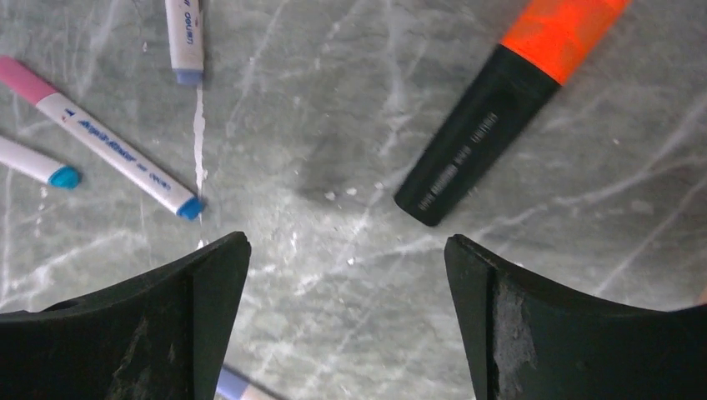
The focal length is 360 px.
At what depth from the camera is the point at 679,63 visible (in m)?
0.129

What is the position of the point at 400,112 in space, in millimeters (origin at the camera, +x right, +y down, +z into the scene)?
(17, -36, 154)

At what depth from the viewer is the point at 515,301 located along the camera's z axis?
0.083m

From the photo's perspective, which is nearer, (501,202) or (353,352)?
(501,202)

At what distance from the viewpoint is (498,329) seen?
9.4cm

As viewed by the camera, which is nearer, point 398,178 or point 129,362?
point 129,362

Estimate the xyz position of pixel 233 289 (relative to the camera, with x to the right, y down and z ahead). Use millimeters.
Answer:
(-48, 34, 136)

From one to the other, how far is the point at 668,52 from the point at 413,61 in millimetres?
90

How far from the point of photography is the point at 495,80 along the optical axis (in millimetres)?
129

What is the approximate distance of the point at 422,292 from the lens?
18.0 centimetres

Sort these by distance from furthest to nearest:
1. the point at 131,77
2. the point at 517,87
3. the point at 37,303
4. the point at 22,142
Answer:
the point at 37,303, the point at 22,142, the point at 131,77, the point at 517,87

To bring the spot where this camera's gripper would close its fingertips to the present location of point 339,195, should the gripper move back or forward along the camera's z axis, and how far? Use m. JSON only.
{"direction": "forward", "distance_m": 0.022}

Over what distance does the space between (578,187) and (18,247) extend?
1.047 feet

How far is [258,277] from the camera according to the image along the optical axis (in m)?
0.197

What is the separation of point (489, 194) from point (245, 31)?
12.8 centimetres

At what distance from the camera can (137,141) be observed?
0.605 feet

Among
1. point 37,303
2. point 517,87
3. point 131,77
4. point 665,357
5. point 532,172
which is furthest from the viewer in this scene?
point 37,303

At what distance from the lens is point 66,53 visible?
176mm

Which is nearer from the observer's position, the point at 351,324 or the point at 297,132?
the point at 297,132

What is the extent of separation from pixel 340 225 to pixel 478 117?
0.081 metres

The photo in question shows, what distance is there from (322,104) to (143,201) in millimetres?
116

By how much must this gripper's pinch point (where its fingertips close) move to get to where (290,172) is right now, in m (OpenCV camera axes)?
(-0.027, -0.031, 0.024)

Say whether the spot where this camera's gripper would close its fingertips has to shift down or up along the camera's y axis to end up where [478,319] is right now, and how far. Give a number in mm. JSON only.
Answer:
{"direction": "down", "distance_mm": 18}

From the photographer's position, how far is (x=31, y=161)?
0.627 ft

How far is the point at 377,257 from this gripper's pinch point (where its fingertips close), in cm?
3.4

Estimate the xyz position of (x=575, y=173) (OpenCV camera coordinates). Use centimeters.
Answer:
(8.9, -1.0, 14.7)

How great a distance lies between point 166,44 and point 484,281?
0.551ft
